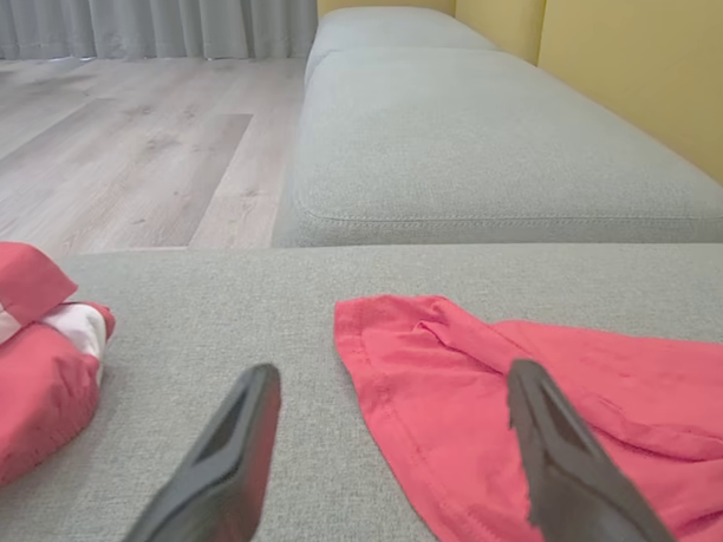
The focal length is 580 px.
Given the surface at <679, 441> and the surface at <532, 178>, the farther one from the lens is the surface at <532, 178>.
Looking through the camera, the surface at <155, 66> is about 335.7cm away.
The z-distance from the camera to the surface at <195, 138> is 211.3cm.
